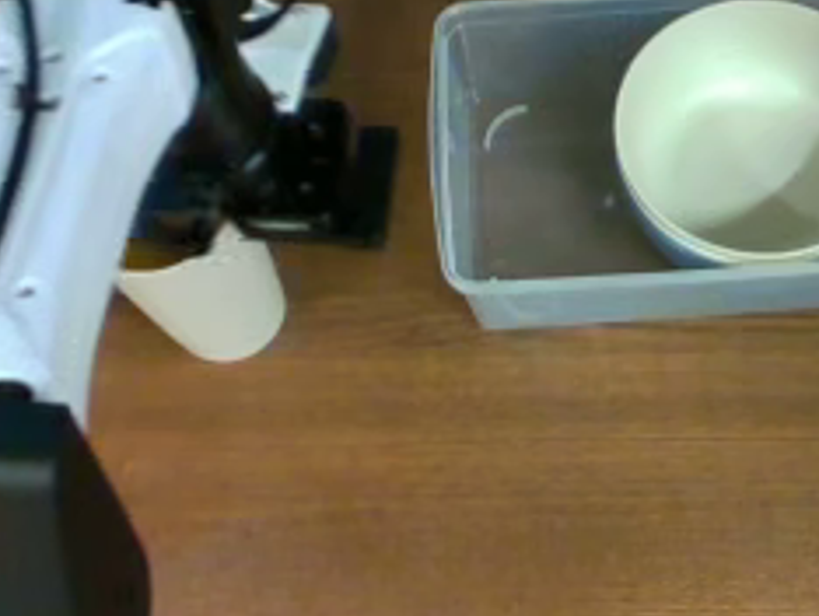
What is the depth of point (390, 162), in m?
0.776
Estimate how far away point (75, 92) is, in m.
0.544
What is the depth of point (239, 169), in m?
0.721
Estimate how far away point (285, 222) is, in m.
0.747
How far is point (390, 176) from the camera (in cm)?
77.5
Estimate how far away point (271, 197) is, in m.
0.751
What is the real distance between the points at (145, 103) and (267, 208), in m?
0.183
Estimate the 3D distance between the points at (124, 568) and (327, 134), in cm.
29.4
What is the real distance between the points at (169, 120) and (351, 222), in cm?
18.0
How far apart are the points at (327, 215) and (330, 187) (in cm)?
1.4
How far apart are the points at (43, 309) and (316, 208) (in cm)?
26.0
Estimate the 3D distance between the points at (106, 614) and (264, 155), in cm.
27.7
